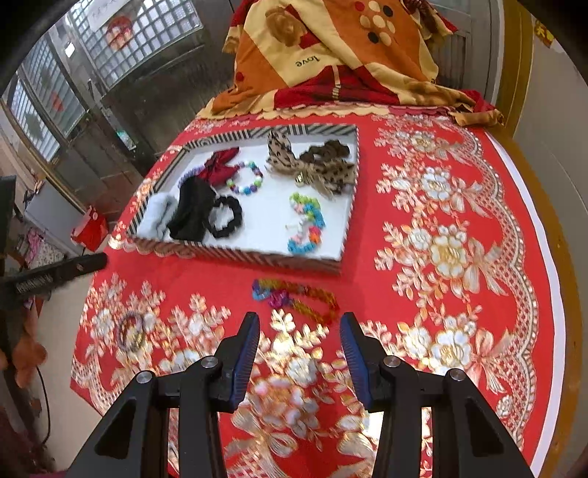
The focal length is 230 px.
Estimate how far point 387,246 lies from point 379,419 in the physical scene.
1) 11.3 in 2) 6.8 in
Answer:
2
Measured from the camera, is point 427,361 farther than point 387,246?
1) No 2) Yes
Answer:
1
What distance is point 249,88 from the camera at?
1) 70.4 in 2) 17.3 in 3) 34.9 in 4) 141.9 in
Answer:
2
